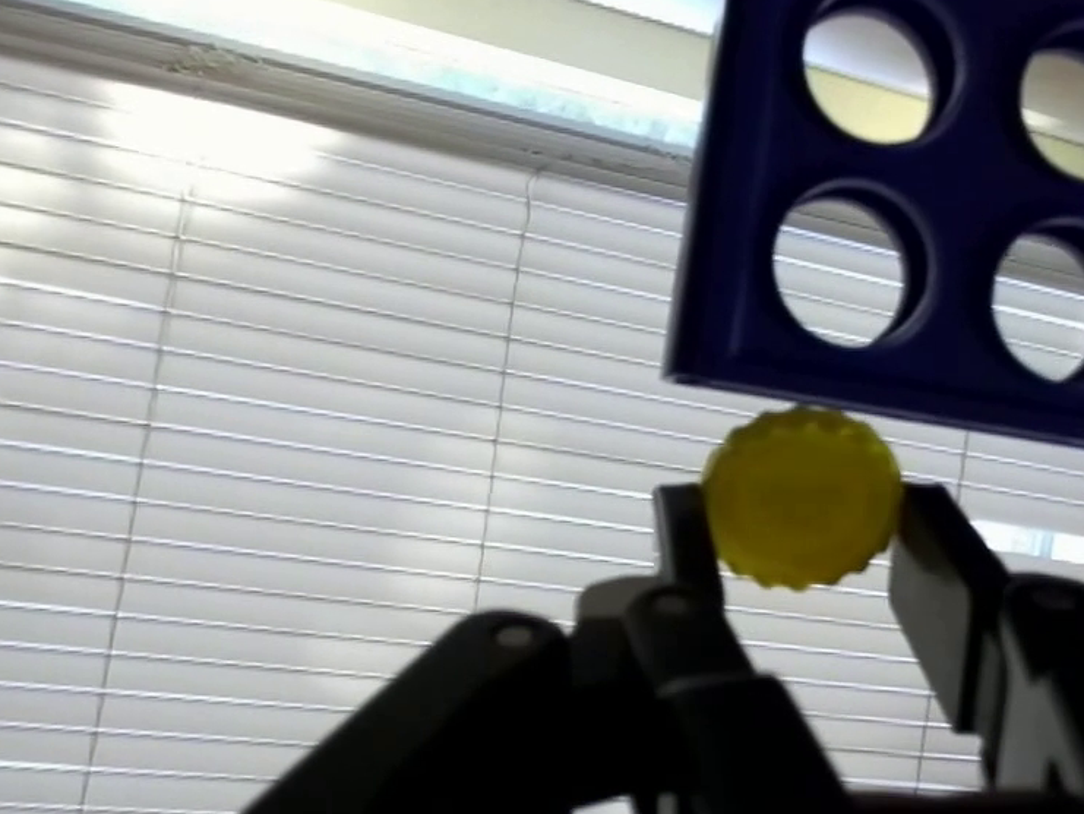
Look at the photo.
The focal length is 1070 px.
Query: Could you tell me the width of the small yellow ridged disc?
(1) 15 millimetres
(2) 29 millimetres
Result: 2
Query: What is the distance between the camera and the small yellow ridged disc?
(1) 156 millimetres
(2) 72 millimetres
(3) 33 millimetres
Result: 1
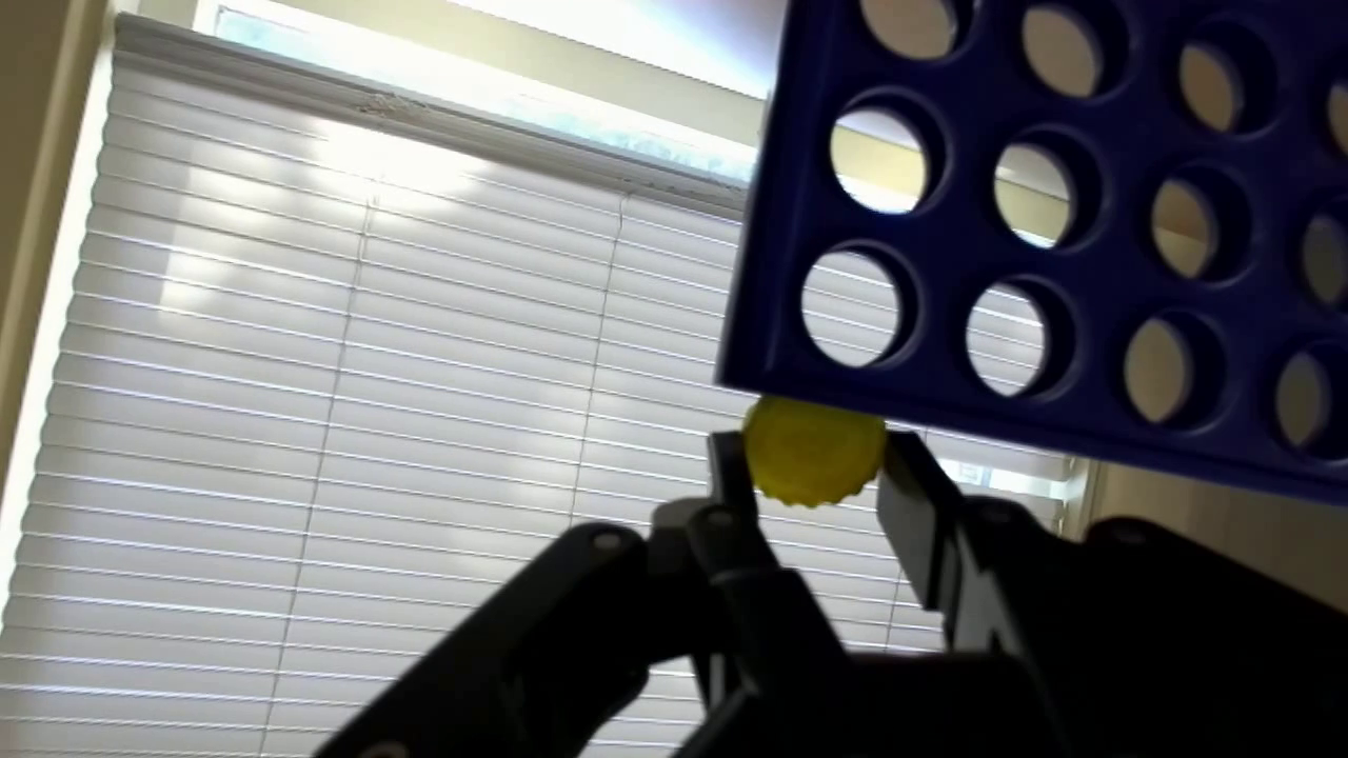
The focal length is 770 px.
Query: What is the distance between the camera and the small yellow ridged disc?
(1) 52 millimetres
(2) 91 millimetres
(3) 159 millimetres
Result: 3
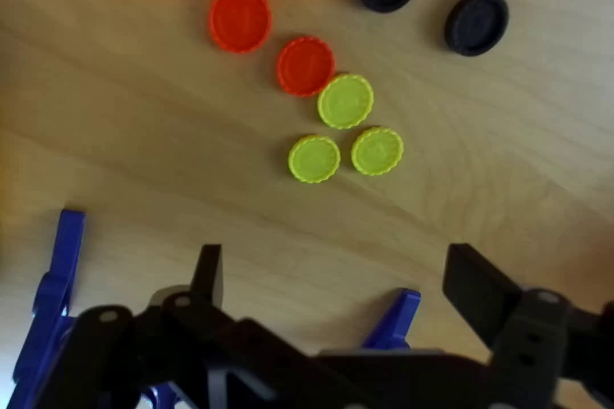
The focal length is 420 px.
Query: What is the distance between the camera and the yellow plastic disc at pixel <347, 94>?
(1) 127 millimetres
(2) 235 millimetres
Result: 2
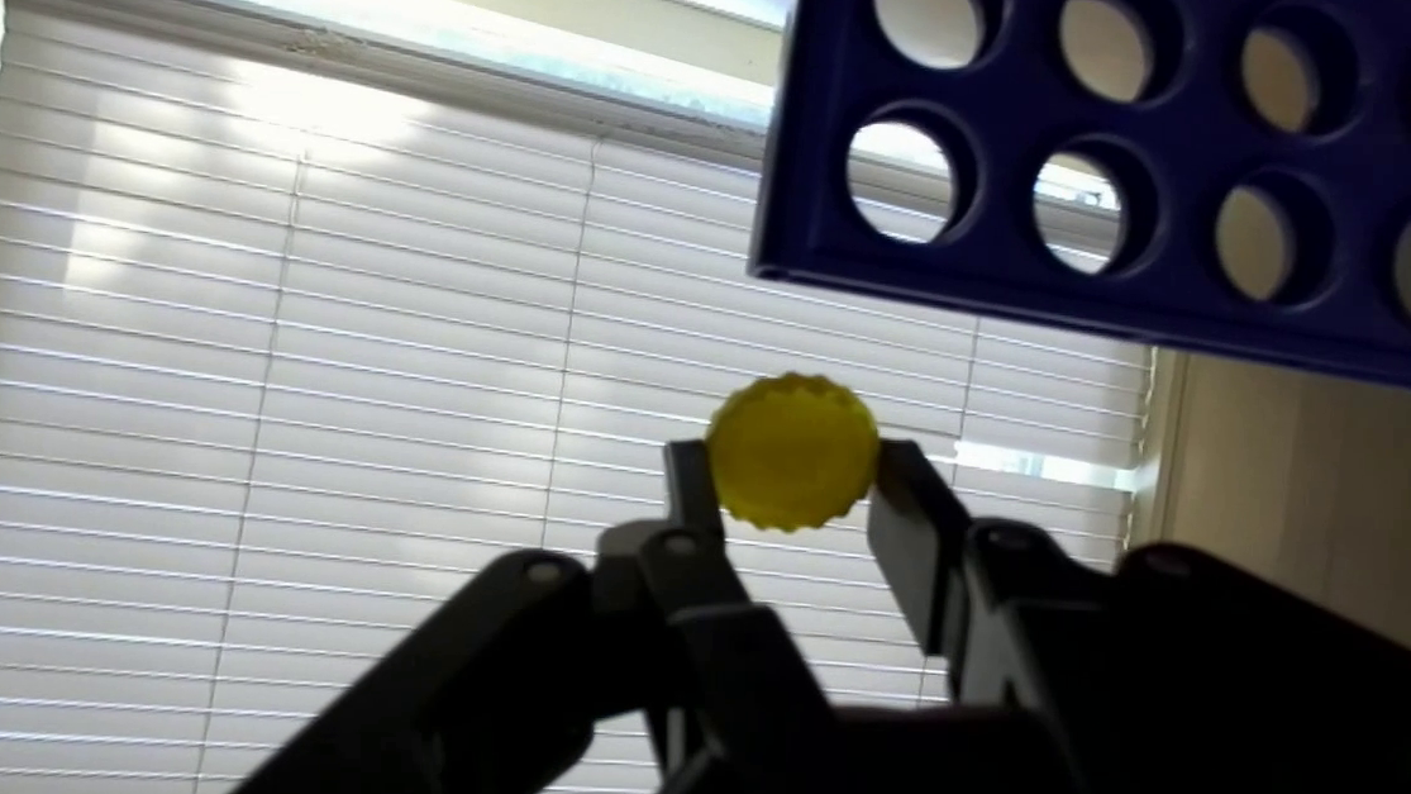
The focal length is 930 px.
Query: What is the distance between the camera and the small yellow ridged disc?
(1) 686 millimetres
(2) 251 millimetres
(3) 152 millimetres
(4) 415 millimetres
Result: 3
